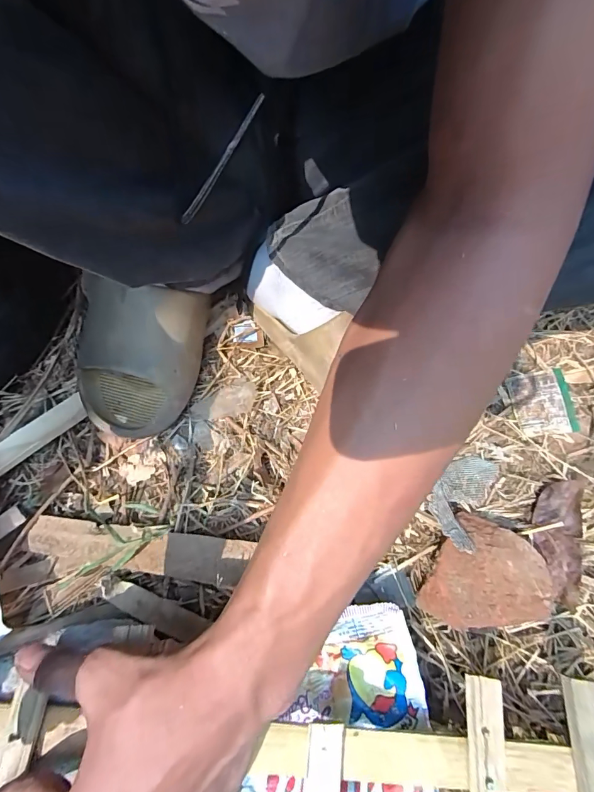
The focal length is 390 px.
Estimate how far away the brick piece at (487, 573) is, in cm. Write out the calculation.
Edges: (437, 557), (551, 614)
Real span ≈ 9.4 cm
Span in the image = √((551 - 437)² + (614 - 557)²) = 127 px
Depth = focal length × real span / span in the image = 390 × 9.4 / 127 = 28.9 cm
